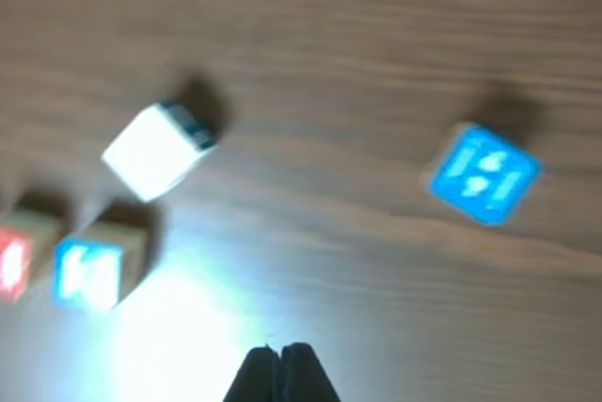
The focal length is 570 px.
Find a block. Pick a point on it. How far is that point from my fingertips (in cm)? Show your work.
Where the fingertips would meet: pixel (271, 389), depth ~ 9.5 cm
Block: pixel (485, 172), depth ~ 21.8 cm
Forward = object depth - fingertip depth = 21.8 - 9.5 = 12.3 cm
Right of the fingertips ~ 8.2 cm
Down from the fingertips ~ -3.8 cm
Total distance = sqrt(forward**2 + right**2 + down**2) = sqrt(12.3**2 + 8.2**2 + (-3.8)**2) = 15.3 cm
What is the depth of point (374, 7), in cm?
24.5
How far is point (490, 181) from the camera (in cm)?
21.8
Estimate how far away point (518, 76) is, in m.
0.239
